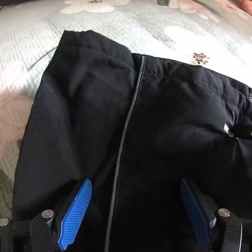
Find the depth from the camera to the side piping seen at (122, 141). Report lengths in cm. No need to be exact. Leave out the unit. 14
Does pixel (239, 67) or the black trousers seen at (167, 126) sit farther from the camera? pixel (239, 67)
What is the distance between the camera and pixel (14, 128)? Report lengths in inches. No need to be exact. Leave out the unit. 8
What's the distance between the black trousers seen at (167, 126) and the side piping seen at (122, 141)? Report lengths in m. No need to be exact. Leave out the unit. 0.04
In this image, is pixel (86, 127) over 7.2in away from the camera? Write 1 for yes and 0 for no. 0
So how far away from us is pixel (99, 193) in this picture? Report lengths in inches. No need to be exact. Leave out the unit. 5
